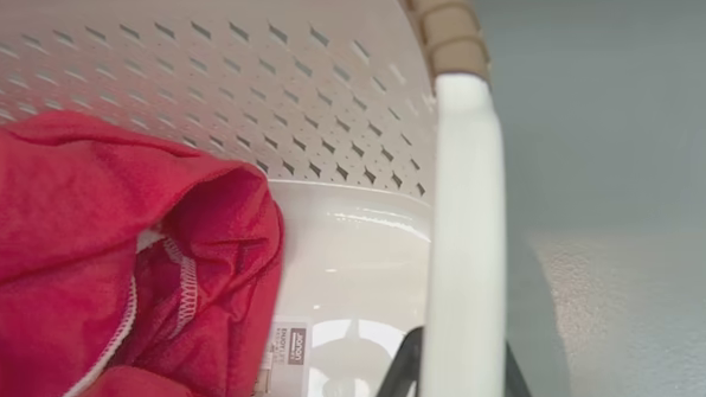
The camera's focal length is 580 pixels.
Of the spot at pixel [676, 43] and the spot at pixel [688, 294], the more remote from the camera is the spot at pixel [676, 43].
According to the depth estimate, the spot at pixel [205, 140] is 0.216 metres from the camera.
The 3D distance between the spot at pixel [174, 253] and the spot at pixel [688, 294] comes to 0.184 metres.
